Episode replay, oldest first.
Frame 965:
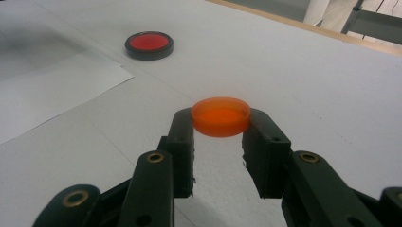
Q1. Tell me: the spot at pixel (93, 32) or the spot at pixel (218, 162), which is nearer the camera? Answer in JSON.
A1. {"result": "spot at pixel (218, 162)"}

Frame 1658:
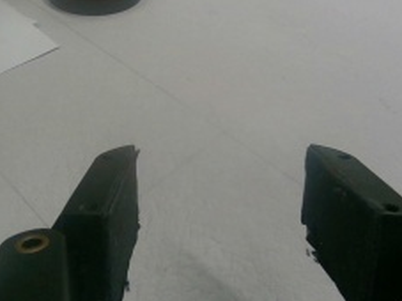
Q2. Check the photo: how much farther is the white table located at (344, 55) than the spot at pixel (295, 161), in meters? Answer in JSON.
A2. {"result_m": 0.065}

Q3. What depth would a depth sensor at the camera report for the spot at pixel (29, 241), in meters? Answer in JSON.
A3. {"result_m": 0.068}

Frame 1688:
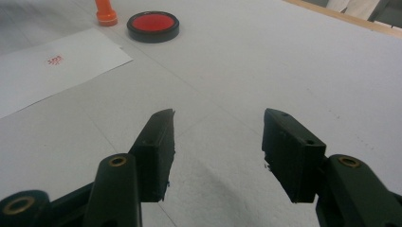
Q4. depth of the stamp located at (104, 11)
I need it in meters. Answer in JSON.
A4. {"result_m": 0.276}

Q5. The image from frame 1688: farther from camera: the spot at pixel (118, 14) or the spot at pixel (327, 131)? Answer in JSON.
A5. {"result": "spot at pixel (118, 14)"}

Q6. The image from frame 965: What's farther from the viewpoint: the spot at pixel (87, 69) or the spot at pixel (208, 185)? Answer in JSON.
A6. {"result": "spot at pixel (87, 69)"}

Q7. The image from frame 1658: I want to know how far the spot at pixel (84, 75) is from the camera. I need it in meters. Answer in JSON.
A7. {"result_m": 0.214}

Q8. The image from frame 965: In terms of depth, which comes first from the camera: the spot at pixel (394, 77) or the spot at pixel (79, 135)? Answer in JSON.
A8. {"result": "spot at pixel (79, 135)"}

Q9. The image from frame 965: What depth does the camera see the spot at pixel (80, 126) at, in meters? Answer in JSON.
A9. {"result_m": 0.193}

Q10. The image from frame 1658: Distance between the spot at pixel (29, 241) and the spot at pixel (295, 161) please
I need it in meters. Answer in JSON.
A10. {"result_m": 0.138}

